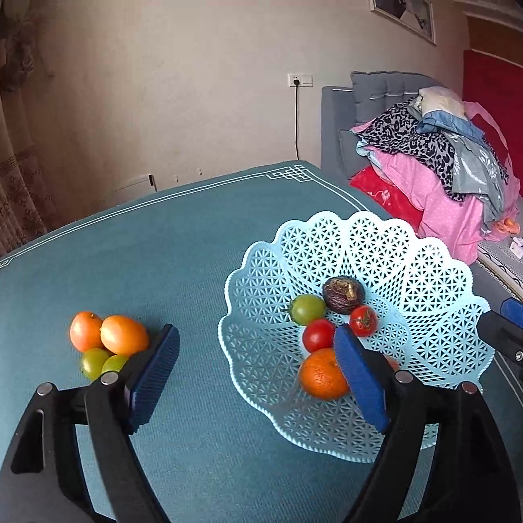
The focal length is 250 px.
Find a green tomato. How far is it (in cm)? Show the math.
Position in the image: (307, 308)
Opposite edges: (290, 316), (323, 300)
Size in pixels = √((323 - 290)² + (316 - 300)²) = 37 px
Actual size ≈ 3.1 cm
Depth = focal length × actual size / size in pixels = 250 × 3.1 / 37 = 20.9 cm
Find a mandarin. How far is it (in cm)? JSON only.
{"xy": [321, 374], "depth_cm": 14.5}
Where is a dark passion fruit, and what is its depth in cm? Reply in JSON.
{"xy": [343, 294], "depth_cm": 20.0}
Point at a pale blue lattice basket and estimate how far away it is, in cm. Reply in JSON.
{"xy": [430, 281], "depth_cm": 19.2}
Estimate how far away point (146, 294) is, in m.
0.247
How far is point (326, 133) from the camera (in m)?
1.418
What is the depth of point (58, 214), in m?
1.046
